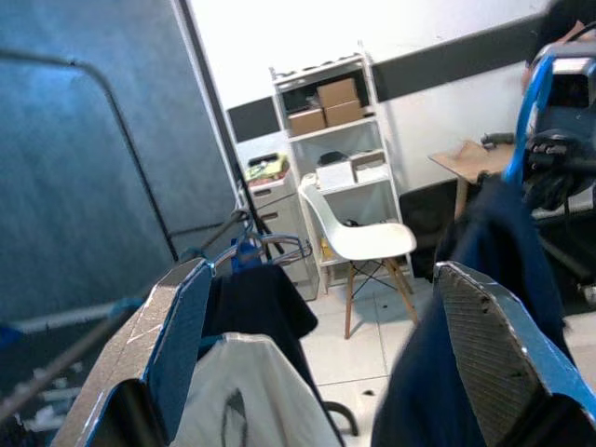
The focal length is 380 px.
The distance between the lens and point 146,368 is 6.6 centimetres.
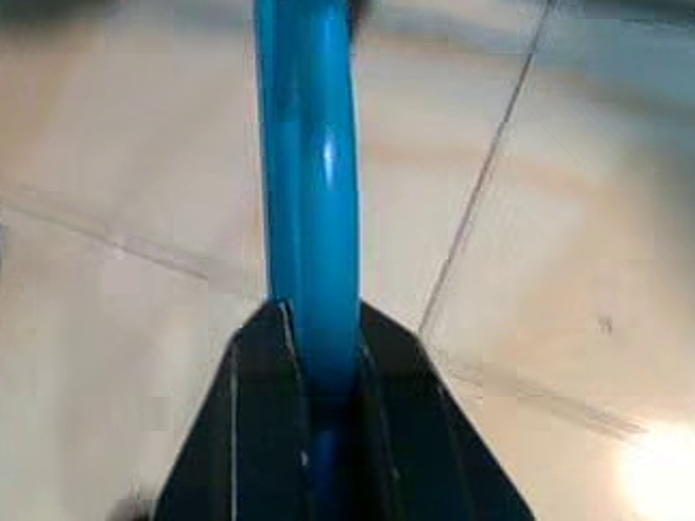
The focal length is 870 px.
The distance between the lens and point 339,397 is 8.7 centimetres.
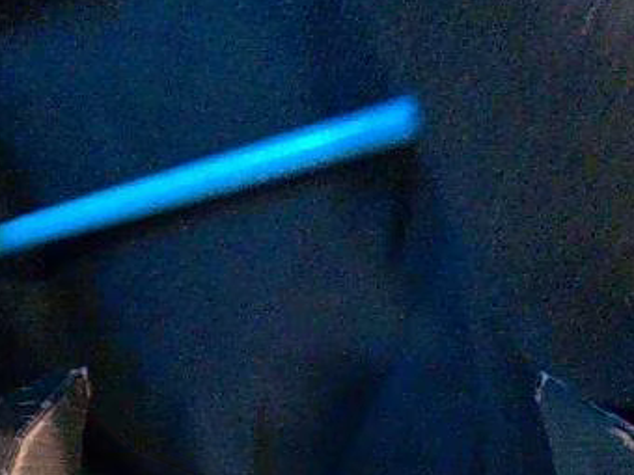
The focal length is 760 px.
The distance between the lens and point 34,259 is 11.8 centimetres.
